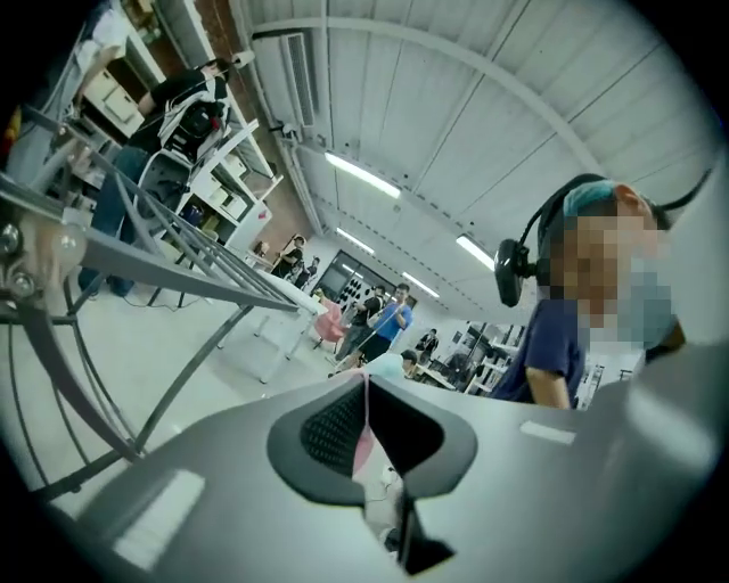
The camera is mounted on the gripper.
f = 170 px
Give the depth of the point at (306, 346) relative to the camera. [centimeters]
266.4 centimeters.
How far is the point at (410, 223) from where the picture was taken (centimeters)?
311.7 centimeters.
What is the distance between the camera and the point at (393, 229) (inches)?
144.2 inches.
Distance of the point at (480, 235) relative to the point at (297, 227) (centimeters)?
463.3 centimeters.
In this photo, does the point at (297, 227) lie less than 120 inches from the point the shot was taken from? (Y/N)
N.
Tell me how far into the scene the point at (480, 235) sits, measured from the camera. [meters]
2.243 meters.
